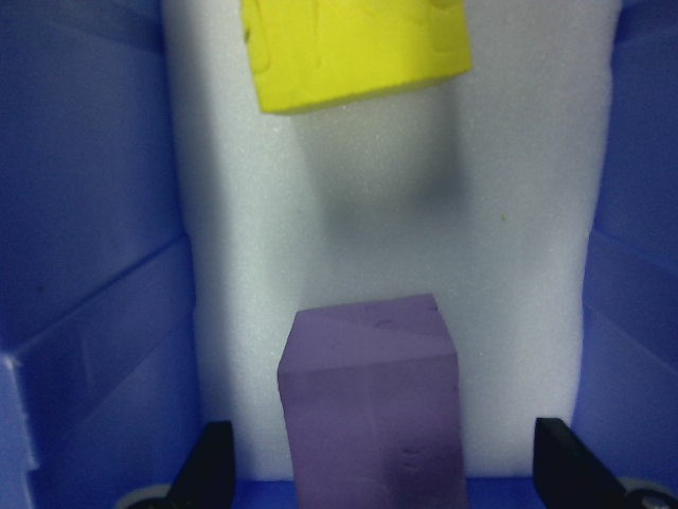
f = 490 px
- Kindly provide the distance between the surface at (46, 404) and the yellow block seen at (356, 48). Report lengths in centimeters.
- 11.9 cm
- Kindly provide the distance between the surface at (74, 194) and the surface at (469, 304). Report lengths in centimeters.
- 15.3 cm
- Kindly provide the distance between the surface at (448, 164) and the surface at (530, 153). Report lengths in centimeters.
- 3.2 cm
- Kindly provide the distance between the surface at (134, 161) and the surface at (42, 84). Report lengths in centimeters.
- 4.6 cm
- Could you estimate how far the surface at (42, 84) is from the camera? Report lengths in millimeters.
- 122 mm
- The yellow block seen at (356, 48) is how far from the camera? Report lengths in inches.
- 5.1 in
